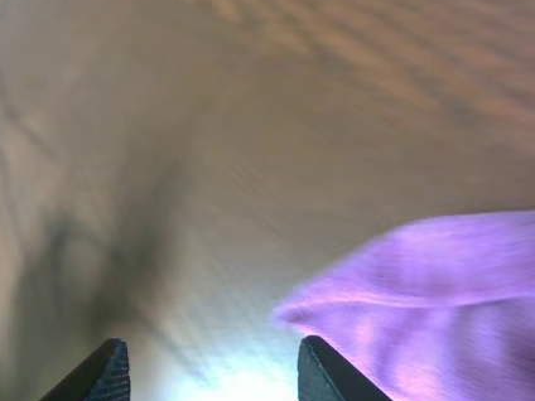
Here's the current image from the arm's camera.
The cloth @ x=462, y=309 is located 127 millimeters from the end effector's fingertips.
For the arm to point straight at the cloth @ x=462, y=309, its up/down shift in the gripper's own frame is 32 millimeters down.
